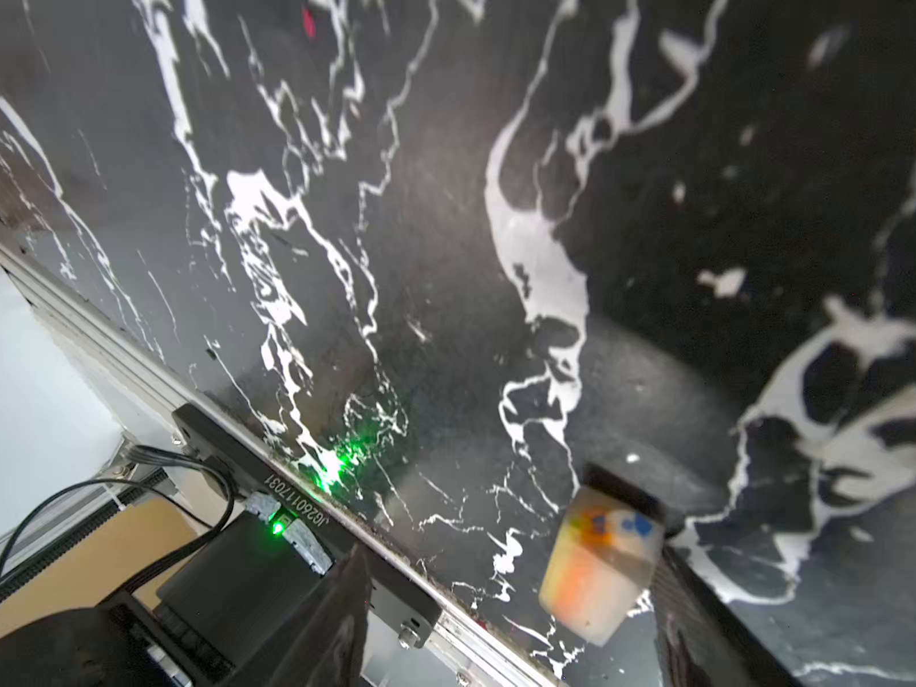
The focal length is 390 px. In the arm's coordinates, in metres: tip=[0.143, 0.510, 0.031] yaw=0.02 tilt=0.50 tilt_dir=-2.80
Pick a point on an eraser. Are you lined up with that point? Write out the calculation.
Eraser: at (601, 565)
Spot straight below the gripper: (546, 507)
Error right in the image: about 0.019 m
Error up in the image: about 0.009 m (measured in the arm's xy plane; from this camera angle, the point appears below the landing spot)
Image right, in the arm's axes = (cos(yaw), sin(yaw)) = (cos(0.02), sin(0.02)) = (1.000, 0.020)
Image up, in the arm's axes = (-sin(yaw), cos(yaw)) = (-0.020, 1.000)
Move = error right * image right + error up * image up = 0.019 * (1.000, 0.020) + 0.009 * (-0.020, 1.000) = (0.019, 0.009) m
New position = tip + move = (0.143, 0.510) + (0.019, 0.009) = (0.162, 0.519) m
Length of the move = sqrt(0.019^2 + 0.009^2) = 0.021 m
Lined up (within 0.02 m)? 0.021 >= 0.02, so no
